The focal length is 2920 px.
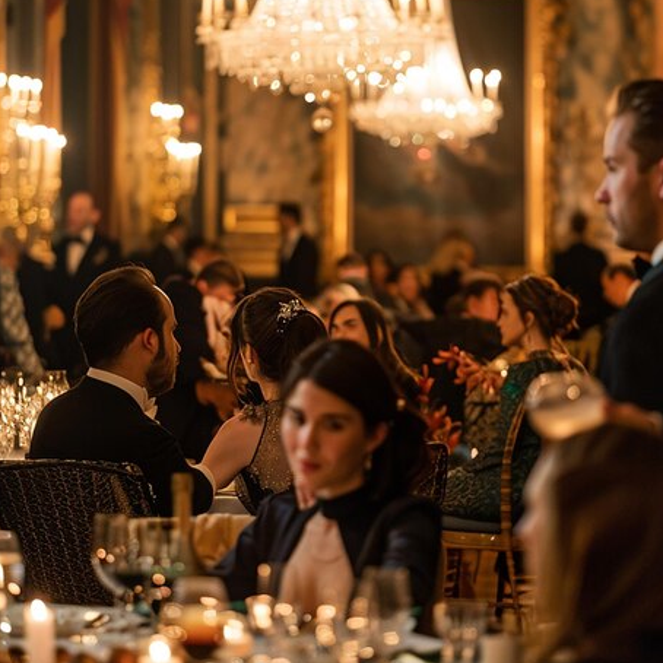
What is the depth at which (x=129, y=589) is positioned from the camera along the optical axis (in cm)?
498

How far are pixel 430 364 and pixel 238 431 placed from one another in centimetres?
567

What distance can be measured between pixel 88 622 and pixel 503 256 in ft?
69.1

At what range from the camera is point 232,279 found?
45.9 feet

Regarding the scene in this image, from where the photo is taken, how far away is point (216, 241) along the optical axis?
2618cm

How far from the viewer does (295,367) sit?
5301mm

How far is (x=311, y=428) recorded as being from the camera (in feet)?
16.8

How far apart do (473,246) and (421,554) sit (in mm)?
21137

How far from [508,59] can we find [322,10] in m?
13.3

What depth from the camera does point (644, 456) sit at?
11.6 feet

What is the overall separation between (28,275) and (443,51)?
3355mm

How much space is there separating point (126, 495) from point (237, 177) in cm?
1945

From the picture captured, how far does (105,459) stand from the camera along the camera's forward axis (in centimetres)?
748

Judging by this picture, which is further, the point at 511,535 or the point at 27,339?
the point at 27,339

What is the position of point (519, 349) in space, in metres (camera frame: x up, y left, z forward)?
(-0.08, -0.79, 12.31)

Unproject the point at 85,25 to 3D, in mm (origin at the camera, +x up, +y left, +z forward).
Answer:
(2458, 1977, 23481)

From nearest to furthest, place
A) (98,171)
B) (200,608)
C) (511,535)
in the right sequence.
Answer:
1. (200,608)
2. (511,535)
3. (98,171)

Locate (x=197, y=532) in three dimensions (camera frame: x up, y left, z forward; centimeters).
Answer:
(-38, 25, 552)

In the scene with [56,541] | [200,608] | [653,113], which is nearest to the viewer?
[200,608]

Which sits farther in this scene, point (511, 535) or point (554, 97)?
point (554, 97)

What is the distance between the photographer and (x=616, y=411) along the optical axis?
385cm

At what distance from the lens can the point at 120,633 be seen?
496 cm

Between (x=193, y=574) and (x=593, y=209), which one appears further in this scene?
(x=593, y=209)
